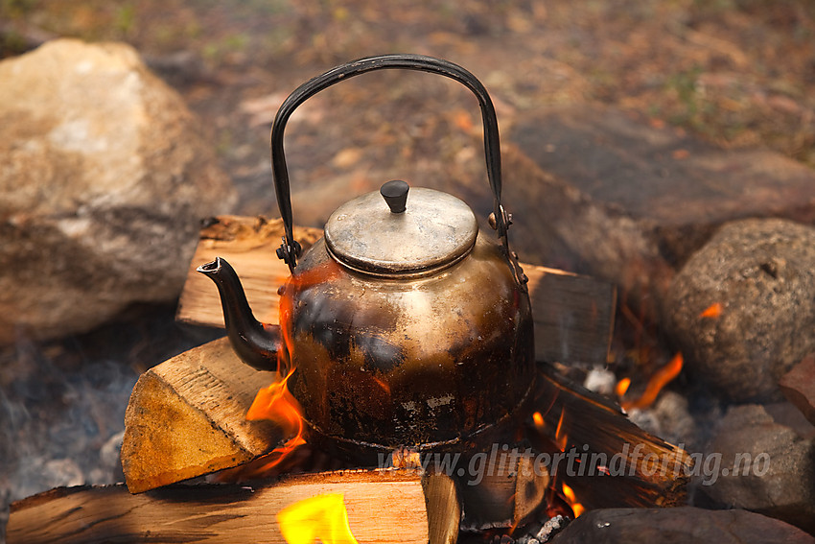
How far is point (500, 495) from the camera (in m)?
2.152
